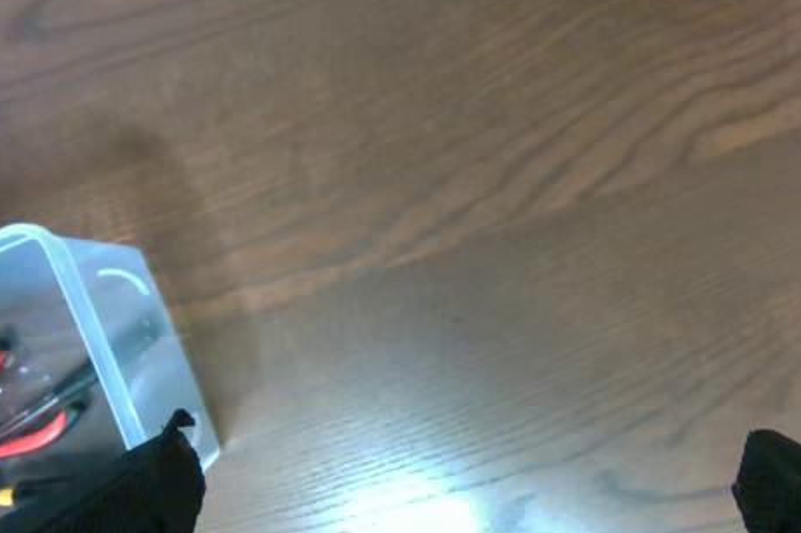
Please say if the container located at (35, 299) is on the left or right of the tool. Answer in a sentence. To center on the container, the arm must translate left.
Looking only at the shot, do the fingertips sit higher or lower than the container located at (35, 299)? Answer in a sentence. In the shot, the fingertips appear lower than the container located at (35, 299).
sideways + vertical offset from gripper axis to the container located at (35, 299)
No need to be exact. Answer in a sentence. The alignment correction needed for the container located at (35, 299) in gripper coordinates is 31 cm left and 11 cm down.
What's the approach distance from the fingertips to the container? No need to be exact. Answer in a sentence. Measured along the approach axis, the fingertips are short of the container by 28 cm.
